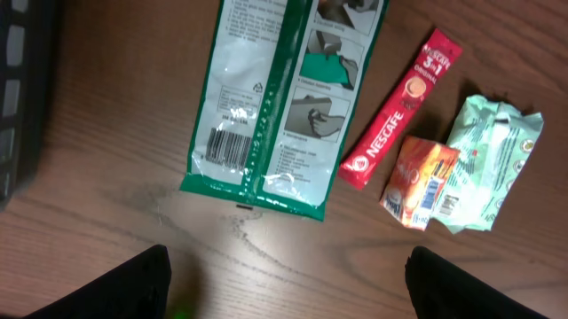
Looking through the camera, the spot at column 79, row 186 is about 27 cm away.
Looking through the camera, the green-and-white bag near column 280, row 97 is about 25 cm away.
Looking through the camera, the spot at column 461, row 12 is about 25 cm away.
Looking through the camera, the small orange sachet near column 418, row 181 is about 24 cm away.
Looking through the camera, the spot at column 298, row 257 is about 30 cm away.
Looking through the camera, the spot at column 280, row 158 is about 26 cm away.
